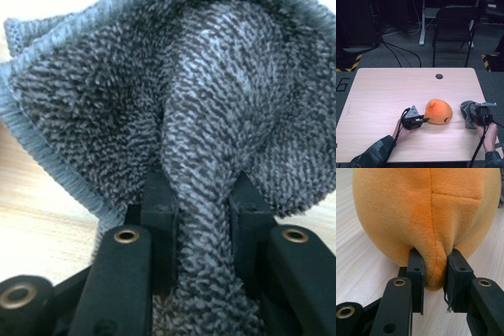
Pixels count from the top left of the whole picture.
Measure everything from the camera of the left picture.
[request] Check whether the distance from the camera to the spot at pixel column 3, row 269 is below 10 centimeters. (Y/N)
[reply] N
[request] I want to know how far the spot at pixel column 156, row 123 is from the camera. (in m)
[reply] 0.099 meters
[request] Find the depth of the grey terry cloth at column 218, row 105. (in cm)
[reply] 8.5 centimeters
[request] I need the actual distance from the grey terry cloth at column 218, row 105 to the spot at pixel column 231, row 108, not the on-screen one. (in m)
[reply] 0.004 meters
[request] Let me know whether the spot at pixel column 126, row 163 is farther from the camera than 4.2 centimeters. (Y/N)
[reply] Y
